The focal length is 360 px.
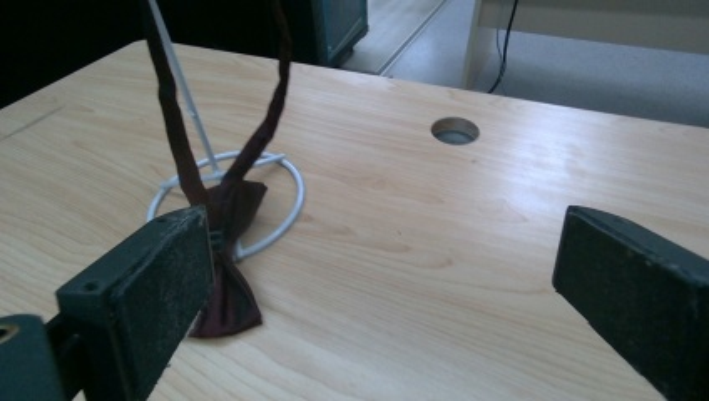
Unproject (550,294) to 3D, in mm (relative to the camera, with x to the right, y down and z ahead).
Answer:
(133, 64, 244)

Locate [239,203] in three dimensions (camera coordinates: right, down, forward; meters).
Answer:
(-0.085, 0.002, 0.272)

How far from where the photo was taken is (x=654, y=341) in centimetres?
6.7

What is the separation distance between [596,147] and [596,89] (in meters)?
1.638

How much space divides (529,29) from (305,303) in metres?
1.424

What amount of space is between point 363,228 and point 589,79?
1.901 metres

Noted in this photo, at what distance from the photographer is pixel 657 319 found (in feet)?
0.218

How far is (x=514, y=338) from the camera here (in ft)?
0.741

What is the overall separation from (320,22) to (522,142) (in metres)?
1.557

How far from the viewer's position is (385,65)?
1983 millimetres

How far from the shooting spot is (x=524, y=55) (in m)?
1.930

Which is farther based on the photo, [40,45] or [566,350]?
[40,45]

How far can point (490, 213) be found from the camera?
29.8 cm

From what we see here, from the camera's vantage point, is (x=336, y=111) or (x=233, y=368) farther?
(x=336, y=111)

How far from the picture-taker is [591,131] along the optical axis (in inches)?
14.36

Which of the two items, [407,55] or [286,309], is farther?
[407,55]

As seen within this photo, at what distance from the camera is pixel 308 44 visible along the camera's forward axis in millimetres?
1689
